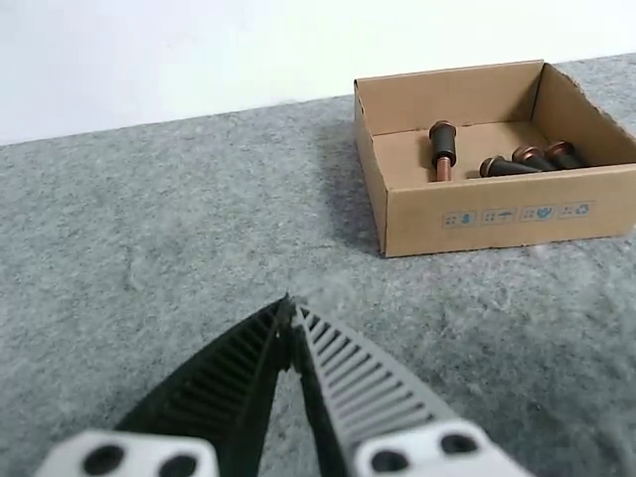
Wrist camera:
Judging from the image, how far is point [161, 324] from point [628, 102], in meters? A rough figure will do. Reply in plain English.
The direct distance between point [161, 324] and point [628, 102] works out to 0.42 m.

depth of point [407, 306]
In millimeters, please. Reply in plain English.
In camera coordinates, point [407, 306] has a depth of 247 mm.

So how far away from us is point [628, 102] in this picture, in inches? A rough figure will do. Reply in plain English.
Seen from the camera, point [628, 102] lies at a depth of 15 in.

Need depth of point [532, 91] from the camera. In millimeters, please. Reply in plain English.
The depth of point [532, 91] is 362 mm.

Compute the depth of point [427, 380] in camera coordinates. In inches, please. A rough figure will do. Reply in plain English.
From where the picture was taken, point [427, 380] is about 8 in away.

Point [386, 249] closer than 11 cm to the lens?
No.

